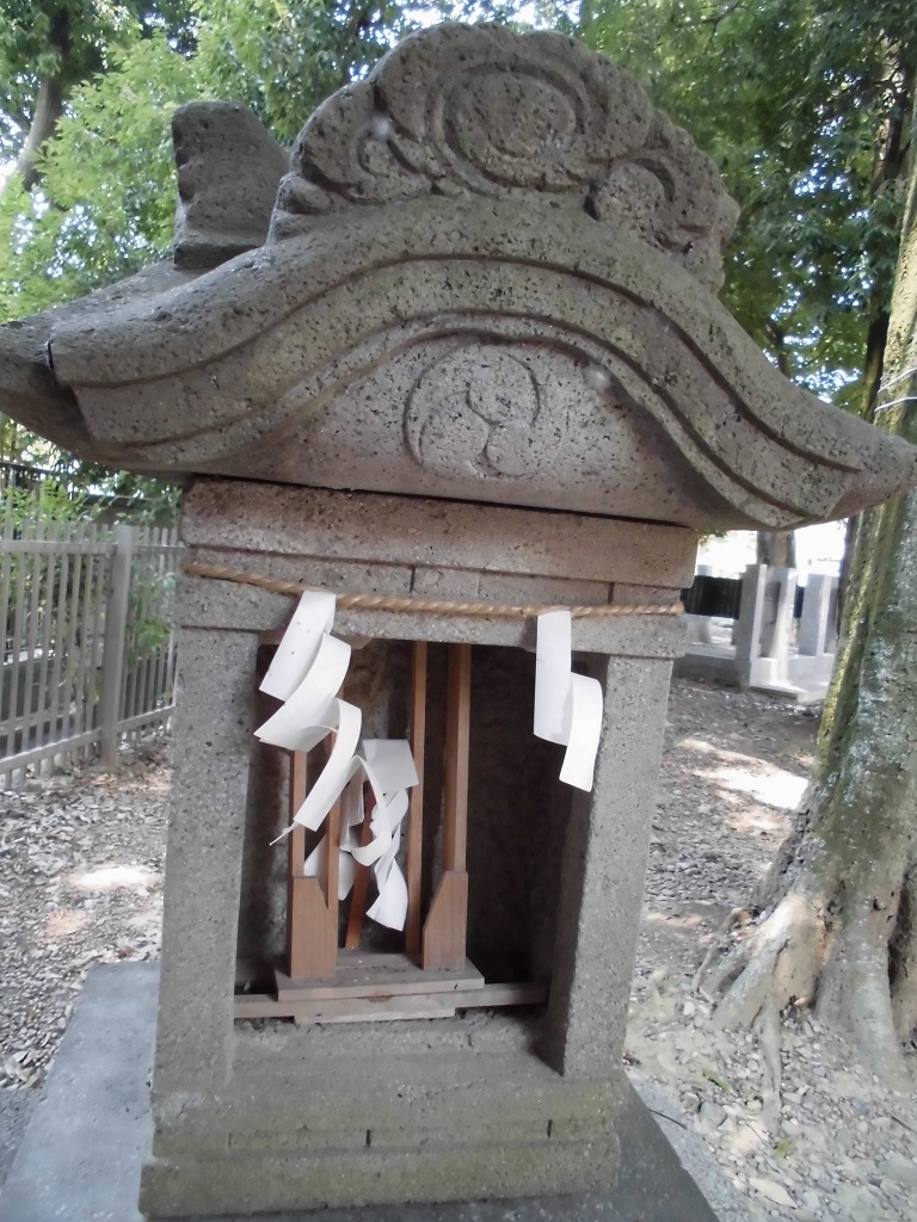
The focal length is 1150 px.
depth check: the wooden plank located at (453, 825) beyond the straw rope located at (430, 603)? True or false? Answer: true
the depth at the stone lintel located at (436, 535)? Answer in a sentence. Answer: From the lens, the stone lintel located at (436, 535) is about 105.5 centimetres away.
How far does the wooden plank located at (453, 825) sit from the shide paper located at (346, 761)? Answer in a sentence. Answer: The shide paper located at (346, 761) and the wooden plank located at (453, 825) sit about 25.2 centimetres from each other.
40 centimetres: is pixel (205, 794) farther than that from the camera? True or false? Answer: true
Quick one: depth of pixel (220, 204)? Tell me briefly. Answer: The distance between the lens and pixel (220, 204) is 111.0 centimetres.
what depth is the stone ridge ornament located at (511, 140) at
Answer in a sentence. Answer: The camera sees the stone ridge ornament located at (511, 140) at a depth of 93.3 centimetres.
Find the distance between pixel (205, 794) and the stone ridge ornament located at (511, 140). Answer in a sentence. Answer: The stone ridge ornament located at (511, 140) lies at a distance from pixel (205, 794) of about 62.2 centimetres.
